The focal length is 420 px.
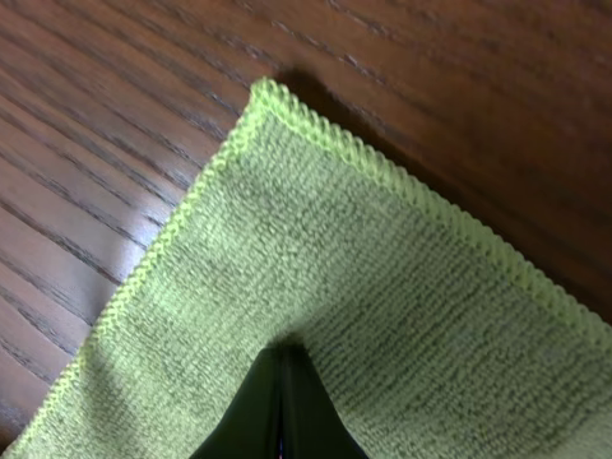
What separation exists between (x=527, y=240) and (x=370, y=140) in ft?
0.120

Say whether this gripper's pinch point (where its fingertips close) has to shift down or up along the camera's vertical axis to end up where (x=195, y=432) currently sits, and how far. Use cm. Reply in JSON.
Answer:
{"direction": "down", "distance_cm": 1.7}

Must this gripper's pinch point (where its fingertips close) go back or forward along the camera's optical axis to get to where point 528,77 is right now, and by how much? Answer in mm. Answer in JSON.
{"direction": "back", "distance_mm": 17}

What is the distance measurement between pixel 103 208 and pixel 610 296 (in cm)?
11.1

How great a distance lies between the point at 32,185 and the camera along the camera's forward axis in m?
0.098

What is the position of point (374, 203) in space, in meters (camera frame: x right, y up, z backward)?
(0.014, 0.005, -0.085)

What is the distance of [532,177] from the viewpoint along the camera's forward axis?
82 millimetres

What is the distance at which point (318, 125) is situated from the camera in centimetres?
8.3

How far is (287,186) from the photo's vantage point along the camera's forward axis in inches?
3.41

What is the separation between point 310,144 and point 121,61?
1.81 inches

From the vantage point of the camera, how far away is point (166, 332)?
0.320 feet

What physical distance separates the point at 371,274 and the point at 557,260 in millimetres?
36

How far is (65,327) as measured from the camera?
0.349ft

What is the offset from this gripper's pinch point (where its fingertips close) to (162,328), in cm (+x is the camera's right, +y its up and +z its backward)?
(-2.8, 1.1, -0.3)

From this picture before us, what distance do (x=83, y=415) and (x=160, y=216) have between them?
2.38 inches

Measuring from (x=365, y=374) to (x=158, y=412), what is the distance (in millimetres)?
54

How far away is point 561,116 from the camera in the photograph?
0.258 ft

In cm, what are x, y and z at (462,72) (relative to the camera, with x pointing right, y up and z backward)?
(2.9, 3.0, -7.9)

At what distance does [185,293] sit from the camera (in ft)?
0.311

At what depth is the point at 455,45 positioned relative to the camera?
0.078m

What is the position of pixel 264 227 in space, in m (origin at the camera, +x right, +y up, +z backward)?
(-0.009, 0.000, -0.089)

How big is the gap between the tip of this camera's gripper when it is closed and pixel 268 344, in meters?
0.008
